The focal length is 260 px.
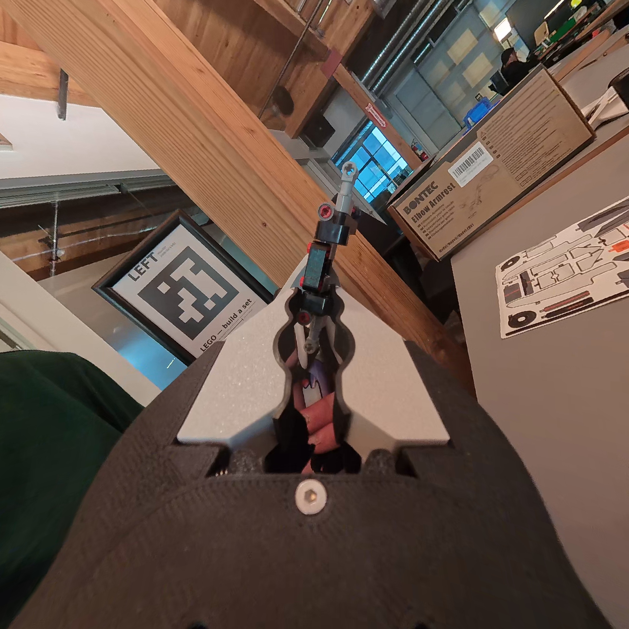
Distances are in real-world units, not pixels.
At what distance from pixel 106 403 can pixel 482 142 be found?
0.681m

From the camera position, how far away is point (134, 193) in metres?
2.244

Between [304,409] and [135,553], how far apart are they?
17.2 cm

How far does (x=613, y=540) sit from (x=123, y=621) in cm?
18.7

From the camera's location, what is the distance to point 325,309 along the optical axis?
13.4 centimetres

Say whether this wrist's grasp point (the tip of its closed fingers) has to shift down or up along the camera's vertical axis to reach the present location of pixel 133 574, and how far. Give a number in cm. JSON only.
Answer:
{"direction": "down", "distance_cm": 5.5}

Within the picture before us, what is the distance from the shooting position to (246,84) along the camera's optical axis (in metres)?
3.767

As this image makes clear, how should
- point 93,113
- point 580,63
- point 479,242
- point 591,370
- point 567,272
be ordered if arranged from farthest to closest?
point 93,113 > point 580,63 > point 479,242 > point 567,272 > point 591,370

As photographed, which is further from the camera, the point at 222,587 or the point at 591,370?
the point at 591,370

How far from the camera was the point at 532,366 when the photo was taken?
21.0 centimetres

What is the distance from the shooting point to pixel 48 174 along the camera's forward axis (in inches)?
63.18

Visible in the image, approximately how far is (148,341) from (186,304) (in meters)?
1.288

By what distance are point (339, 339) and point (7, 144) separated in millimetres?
2421

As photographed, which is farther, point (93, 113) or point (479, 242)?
point (93, 113)

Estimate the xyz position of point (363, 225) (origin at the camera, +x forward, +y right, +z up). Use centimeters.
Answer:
(119.8, 22.4, 40.2)

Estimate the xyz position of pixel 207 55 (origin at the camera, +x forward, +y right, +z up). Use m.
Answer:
(2.978, -1.207, 2.919)

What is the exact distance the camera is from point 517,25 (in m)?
4.268

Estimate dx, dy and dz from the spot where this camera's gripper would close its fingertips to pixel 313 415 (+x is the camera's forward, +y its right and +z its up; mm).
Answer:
(48, -1, -92)

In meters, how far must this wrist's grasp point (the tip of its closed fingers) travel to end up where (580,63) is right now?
1.746

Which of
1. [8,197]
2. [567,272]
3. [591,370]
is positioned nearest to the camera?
[591,370]

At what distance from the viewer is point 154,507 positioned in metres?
0.050

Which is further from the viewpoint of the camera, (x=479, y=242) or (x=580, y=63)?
(x=580, y=63)

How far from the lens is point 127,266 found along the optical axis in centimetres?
56.2

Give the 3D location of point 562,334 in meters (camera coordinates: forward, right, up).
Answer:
(0.211, 0.198, -0.016)

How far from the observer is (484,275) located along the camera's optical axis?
0.370m

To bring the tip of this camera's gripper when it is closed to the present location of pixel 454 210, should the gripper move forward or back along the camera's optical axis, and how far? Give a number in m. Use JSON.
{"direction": "forward", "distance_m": 0.328}

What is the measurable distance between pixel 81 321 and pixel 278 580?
1821 mm
